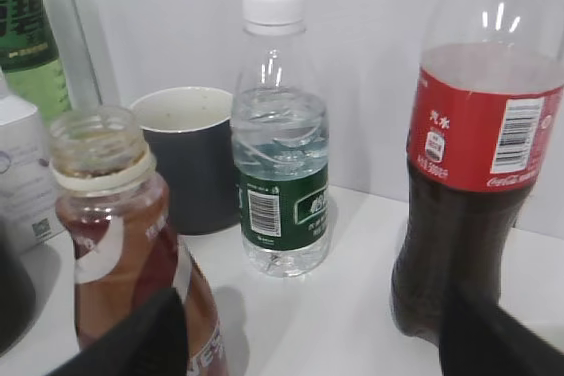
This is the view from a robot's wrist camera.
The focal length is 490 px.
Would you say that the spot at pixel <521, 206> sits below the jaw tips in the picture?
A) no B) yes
A
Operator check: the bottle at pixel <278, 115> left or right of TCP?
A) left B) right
A
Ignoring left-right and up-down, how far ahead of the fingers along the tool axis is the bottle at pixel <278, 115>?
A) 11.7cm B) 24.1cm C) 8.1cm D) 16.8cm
D
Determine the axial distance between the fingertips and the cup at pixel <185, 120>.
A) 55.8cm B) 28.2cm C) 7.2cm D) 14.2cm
B
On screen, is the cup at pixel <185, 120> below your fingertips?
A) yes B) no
B
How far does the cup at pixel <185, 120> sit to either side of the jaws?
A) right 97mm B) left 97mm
B
